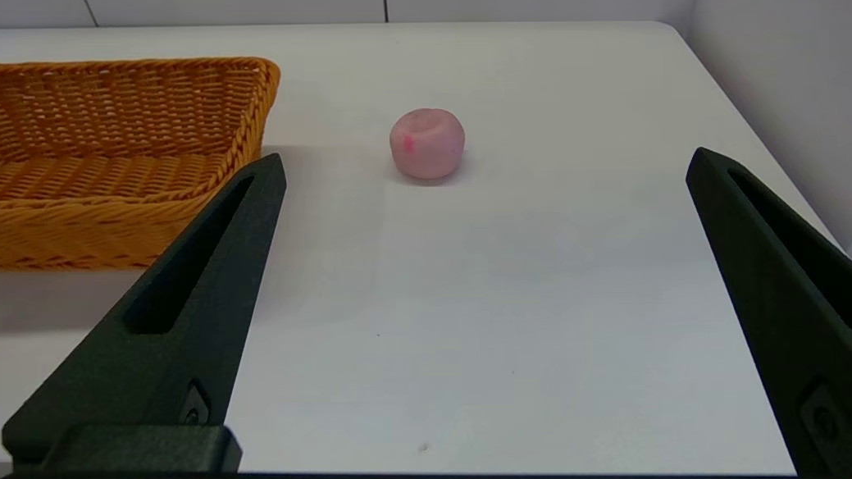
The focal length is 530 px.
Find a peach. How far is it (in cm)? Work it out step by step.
Location: (427, 144)
Edge pixels: (390, 145), (464, 145)
Span in the image = 464 − 390 = 74 px
Actual span ≈ 5.8 cm
Depth = focal length × actual span ÷ span in the image = 530 × 5.8 ÷ 74 = 41.5 cm
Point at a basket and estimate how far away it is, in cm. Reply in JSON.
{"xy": [75, 136], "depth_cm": 45.4}
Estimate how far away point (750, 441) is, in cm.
26.3
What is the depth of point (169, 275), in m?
0.09
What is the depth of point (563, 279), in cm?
34.9
